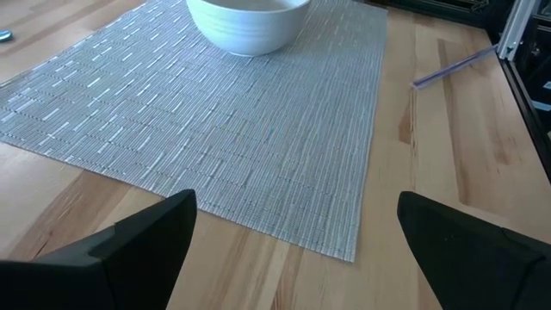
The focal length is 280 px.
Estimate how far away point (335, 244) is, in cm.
21.4
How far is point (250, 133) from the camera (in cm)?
28.1
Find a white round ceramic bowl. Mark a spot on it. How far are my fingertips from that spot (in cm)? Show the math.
Where the fingertips would meet: pixel (303, 206), depth ≈ 11.0 cm
White round ceramic bowl: pixel (250, 27), depth ≈ 29.8 cm
Ahead = object depth - fingertip depth = 29.8 - 11.0 = 18.8 cm
Right of the fingertips ≈ -3.9 cm
Down from the fingertips ≈ -15.9 cm
Total distance = sqrt(ahead^2 + right^2 + down^2) = sqrt(18.8^2 + (-3.9)^2 + (-15.9)^2) = 24.9 cm
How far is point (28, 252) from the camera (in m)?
0.188
